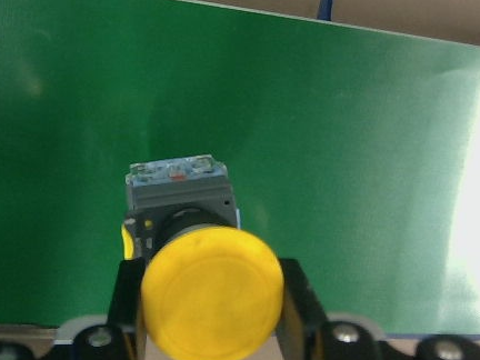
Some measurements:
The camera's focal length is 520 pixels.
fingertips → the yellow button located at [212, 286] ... 1.2 in.
